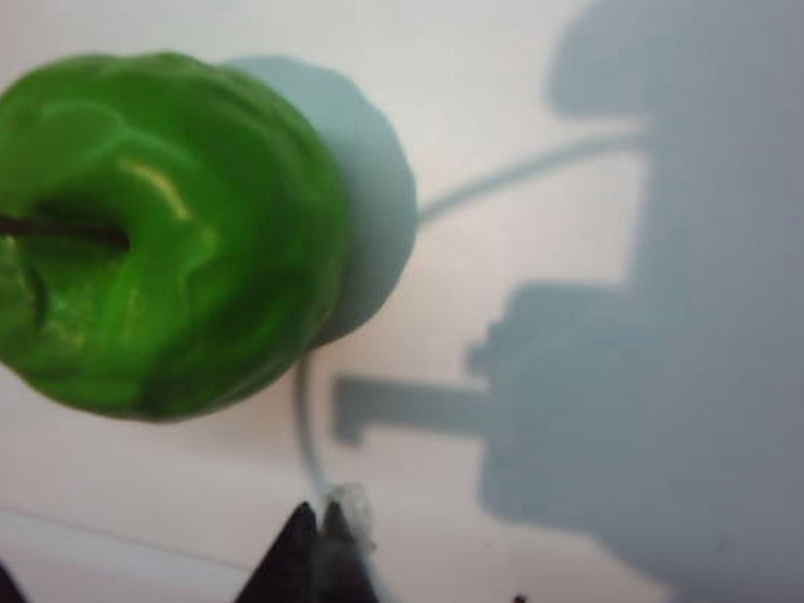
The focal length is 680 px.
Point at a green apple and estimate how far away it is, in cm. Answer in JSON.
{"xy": [146, 234], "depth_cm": 12.0}
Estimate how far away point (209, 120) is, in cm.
12.4
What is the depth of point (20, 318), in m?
0.128
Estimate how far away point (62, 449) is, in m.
0.218
